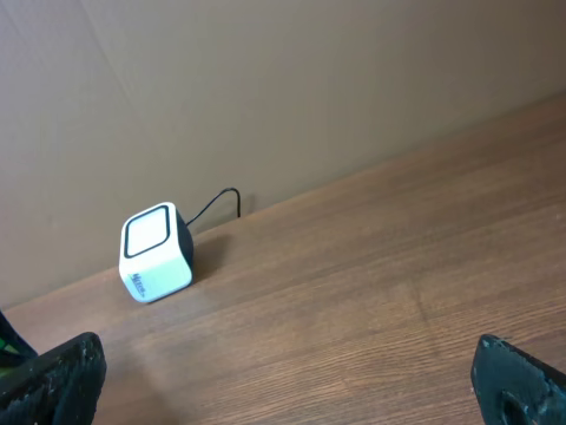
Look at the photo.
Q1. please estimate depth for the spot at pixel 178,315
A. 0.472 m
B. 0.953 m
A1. A

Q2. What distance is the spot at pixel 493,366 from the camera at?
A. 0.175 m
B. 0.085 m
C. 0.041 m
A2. B

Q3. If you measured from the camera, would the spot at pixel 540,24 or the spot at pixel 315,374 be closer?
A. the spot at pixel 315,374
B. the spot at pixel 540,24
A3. A

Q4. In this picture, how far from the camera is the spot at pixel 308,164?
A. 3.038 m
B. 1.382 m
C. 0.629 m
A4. C

